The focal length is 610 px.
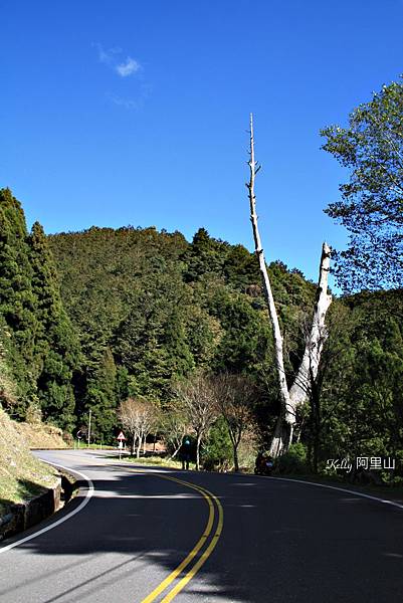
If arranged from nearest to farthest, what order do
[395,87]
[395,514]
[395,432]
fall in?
[395,514] → [395,87] → [395,432]

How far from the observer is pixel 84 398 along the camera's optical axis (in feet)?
254

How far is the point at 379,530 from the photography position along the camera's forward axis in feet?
30.4

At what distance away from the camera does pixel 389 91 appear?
14070 mm

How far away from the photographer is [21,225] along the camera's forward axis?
6053 cm

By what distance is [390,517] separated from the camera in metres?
10.8

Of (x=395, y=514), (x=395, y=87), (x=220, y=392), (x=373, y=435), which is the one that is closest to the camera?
(x=395, y=514)

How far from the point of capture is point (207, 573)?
6480mm

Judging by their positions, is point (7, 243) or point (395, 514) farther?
point (7, 243)

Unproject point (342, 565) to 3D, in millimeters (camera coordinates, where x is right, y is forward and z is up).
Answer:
(1576, 6797, -2955)

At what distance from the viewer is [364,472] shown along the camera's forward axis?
1878 cm

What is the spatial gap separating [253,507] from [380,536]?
13.6 feet

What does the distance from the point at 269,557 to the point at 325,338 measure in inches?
813

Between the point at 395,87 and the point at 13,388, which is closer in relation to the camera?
the point at 395,87

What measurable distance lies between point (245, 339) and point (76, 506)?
52594 mm

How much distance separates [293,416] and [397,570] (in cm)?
2318

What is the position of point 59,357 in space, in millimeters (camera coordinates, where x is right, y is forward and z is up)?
(-14546, 62281, -5725)

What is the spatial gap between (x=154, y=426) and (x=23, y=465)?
46.2 meters

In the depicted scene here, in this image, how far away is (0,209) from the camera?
55.8m

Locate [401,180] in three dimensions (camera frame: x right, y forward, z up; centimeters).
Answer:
(484, 1470, 293)

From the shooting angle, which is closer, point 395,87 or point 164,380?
point 395,87

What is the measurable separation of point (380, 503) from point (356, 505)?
754mm

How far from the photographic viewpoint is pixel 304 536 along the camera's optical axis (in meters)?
8.76
